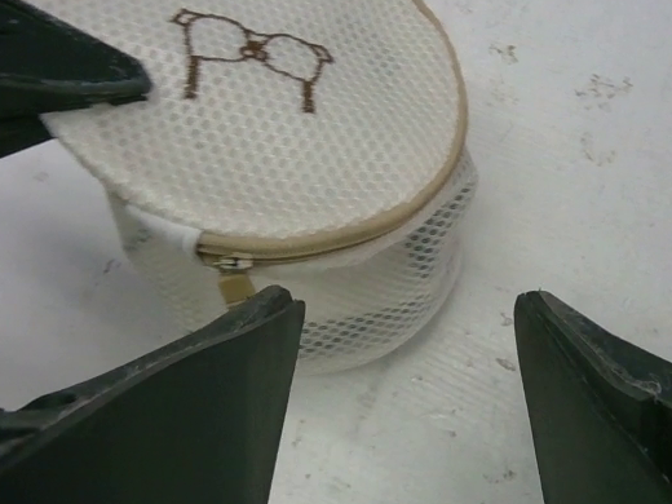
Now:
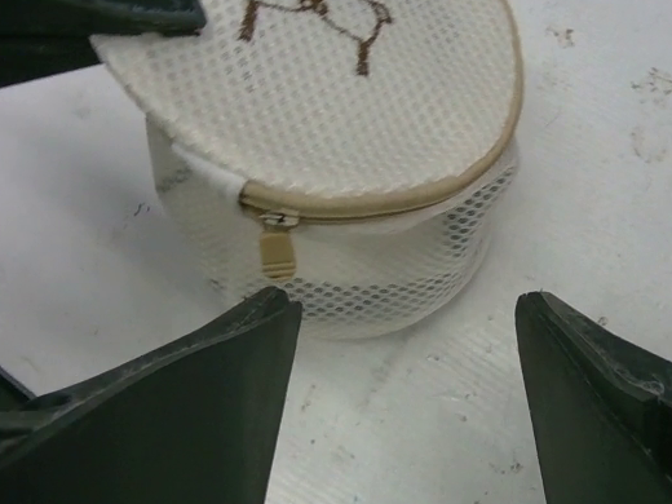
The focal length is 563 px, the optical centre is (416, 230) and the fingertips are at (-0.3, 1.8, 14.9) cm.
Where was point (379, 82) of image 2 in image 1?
[326, 116]
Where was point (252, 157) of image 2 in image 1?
[205, 208]
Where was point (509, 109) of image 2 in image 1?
[455, 130]
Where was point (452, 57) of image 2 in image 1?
[395, 87]
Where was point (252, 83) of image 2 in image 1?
[201, 139]
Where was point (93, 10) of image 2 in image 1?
[42, 91]
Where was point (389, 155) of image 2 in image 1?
[341, 190]
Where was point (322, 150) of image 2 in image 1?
[274, 195]
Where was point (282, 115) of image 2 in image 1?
[232, 166]
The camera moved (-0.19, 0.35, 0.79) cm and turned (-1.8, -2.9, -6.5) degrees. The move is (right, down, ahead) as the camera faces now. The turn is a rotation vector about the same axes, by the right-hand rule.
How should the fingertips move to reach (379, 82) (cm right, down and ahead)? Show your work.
Match in image 1: (326, 116)
Lens distortion: too large to triangulate
Depth ≈ 18.4 cm
Right of the camera = (x - centre x) * depth / focal length = (379 - 416) * 18.4 / 563 = -1.2 cm
Down from the camera = (y - centre y) * depth / focal length = (82 - 230) * 18.4 / 563 = -4.8 cm
From the fingertips = (right, down, depth) - fingertips = (-1.2, -4.8, 18.4) - (-0.3, 1.8, 14.9) = (-0.9, -6.6, 3.5) cm
Would the fingertips close on that exact spot? no
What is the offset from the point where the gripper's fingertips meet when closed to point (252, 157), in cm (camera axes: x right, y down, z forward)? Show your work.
Match in image 1: (205, 208)
Lens distortion: too large to triangulate
Depth ≈ 15.7 cm
Right of the camera = (x - centre x) * depth / focal length = (252 - 416) * 15.7 / 563 = -4.6 cm
Down from the camera = (y - centre y) * depth / focal length = (157 - 230) * 15.7 / 563 = -2.0 cm
From the fingertips = (right, down, depth) - fingertips = (-4.6, -2.0, 15.7) - (-0.3, 1.8, 14.9) = (-4.3, -3.8, 0.8) cm
Would the fingertips close on that exact spot? no
